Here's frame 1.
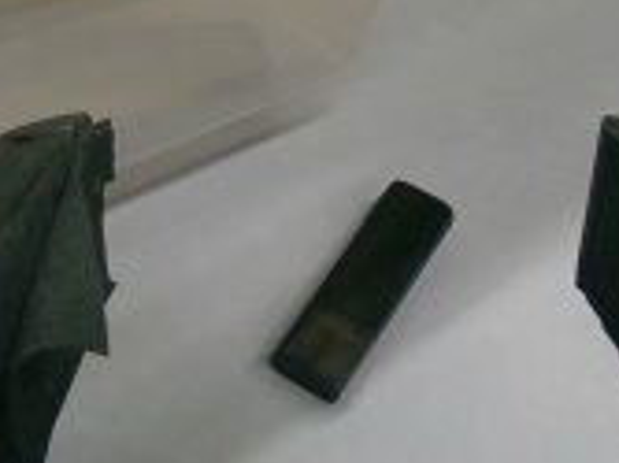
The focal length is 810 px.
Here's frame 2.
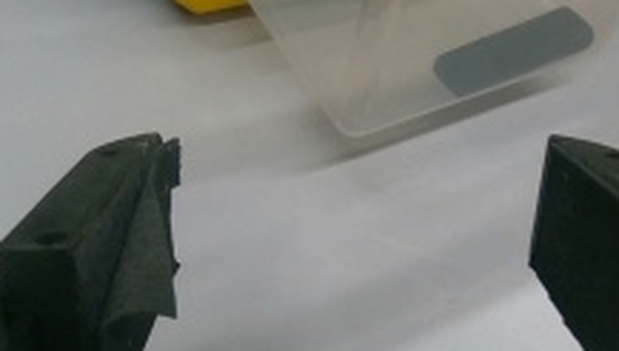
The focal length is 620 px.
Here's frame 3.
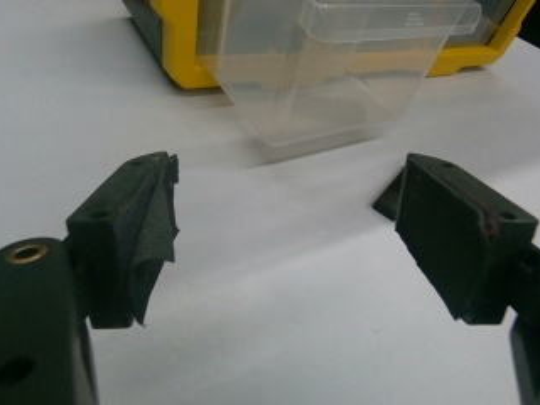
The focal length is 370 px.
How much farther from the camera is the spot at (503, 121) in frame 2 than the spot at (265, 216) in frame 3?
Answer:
3.9 cm
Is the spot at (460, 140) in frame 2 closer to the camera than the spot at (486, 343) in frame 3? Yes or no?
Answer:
no
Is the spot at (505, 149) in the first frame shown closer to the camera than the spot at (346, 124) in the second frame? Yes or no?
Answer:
no
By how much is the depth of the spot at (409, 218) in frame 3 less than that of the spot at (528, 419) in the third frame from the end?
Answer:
6.8 cm
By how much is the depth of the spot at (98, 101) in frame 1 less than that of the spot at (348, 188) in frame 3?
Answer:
8.1 cm
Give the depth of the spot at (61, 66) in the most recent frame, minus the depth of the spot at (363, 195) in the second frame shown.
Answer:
5.4 cm
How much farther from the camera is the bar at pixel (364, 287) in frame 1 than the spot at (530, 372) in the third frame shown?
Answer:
11.2 cm
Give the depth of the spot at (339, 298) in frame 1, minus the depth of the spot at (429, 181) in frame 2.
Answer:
-3.7 cm
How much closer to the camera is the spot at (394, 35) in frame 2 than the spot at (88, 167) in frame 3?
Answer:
3.1 cm
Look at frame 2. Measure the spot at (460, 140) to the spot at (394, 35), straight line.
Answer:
7.4 cm
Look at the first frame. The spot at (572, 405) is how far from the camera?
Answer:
17.8 cm
